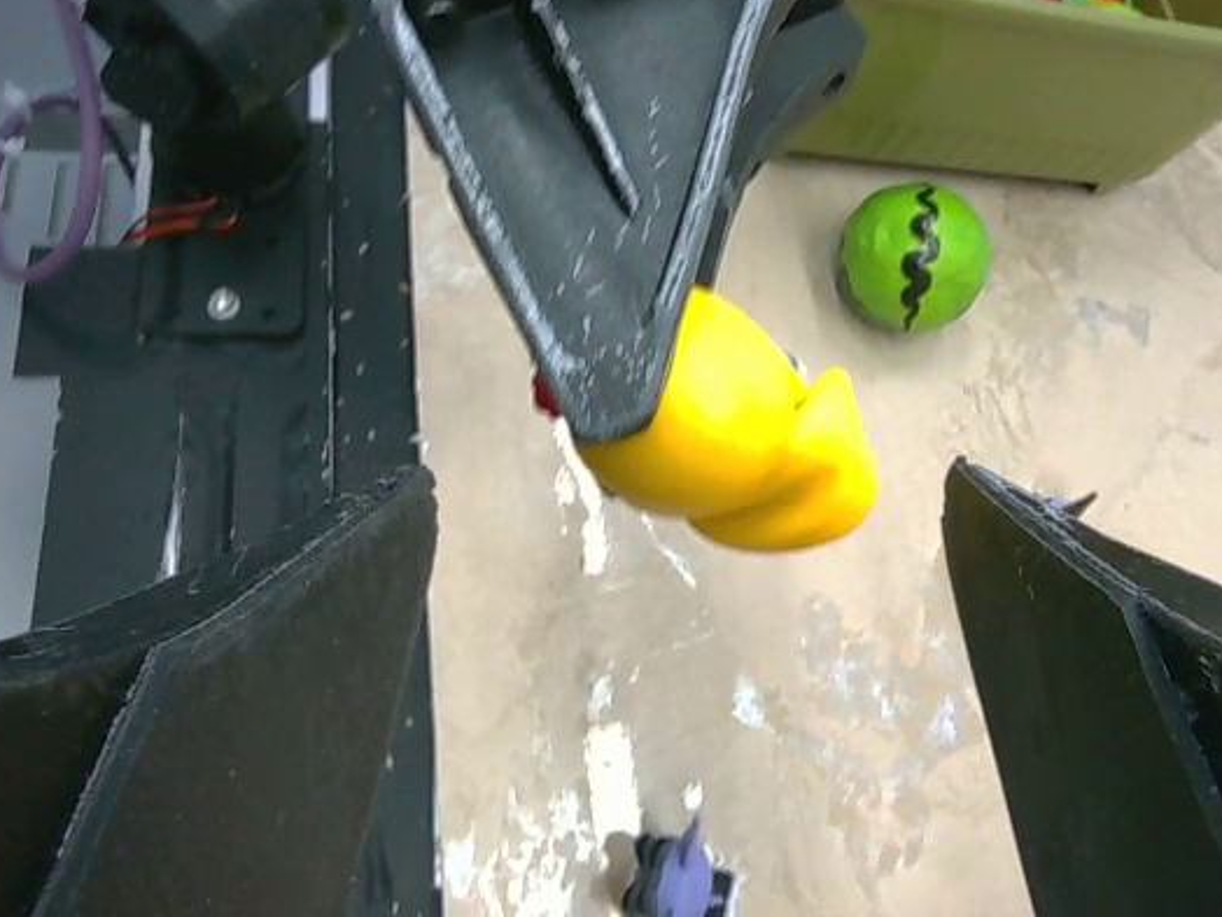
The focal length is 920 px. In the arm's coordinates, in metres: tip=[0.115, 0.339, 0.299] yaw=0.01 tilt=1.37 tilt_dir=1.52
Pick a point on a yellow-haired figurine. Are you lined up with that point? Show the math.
Yellow-haired figurine: pixel (752, 451)
Spot straight below the gripper: (686, 481)
Error right in the image ≈ 0.009 m
Error up in the image ≈ 0.004 m
Image right, in the arm's axes = (cos(yaw), sin(yaw)) = (cos(0.01), sin(0.01)) = (1.000, 0.010)
Image up, in the arm's axes = (-sin(yaw), cos(yaw)) = (-0.010, 1.000)
Move = error right × image right + error up × image up = 0.009 × (1.000, 0.010) + 0.004 × (-0.010, 1.000) = (0.009, 0.004) m
Target = tip + move = (0.115, 0.339) + (0.009, 0.004) = (0.124, 0.343) m
Distance to move = √(0.009² + 0.004²) = 0.010 m
Lined up (within 0.02 m)? 0.010 < 0.02, so yes
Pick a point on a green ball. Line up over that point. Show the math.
Green ball: pixel (917, 246)
Spot straight below the gripper: (686, 481)
Error right in the image ≈ 0.181 m
Error up in the image ≈ 0.226 m
Image right, in the arm's axes = (cos(yaw), sin(yaw)) = (cos(0.01), sin(0.01)) = (1.000, 0.010)
Image up, in the arm's axes = (-sin(yaw), cos(yaw)) = (-0.010, 1.000)
Move = error right × image right + error up × image up = 0.181 × (1.000, 0.010) + 0.226 × (-0.010, 1.000) = (0.179, 0.228) m
Target = tip + move = (0.115, 0.339) + (0.179, 0.228) = (0.294, 0.567) m
Distance to move = √(0.179² + 0.228²) = 0.290 m
Lined up before the move (within 0.02 m)? 0.290 ≥ 0.02, so no
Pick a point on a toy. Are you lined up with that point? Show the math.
Toy: pixel (679, 883)
Spot straight below the gripper: (686, 481)
Error right in the image ≈ 0.069 m
Error up in the image ≈ -0.065 m
Image right, in the arm's axes = (cos(yaw), sin(yaw)) = (cos(0.01), sin(0.01)) = (1.000, 0.010)
Image up, in the arm's axes = (-sin(yaw), cos(yaw)) = (-0.010, 1.000)
Move = error right × image right + error up × image up = 0.069 × (1.000, 0.010) + (-0.065) × (-0.010, 1.000) = (0.070, -0.064) m
Target = tip + move = (0.115, 0.339) + (0.070, -0.064) = (0.185, 0.275) m
Distance to move = √(0.070² + (-0.064)²) = 0.095 m
Lined up (within 0.02 m)? 0.095 ≥ 0.02, so no
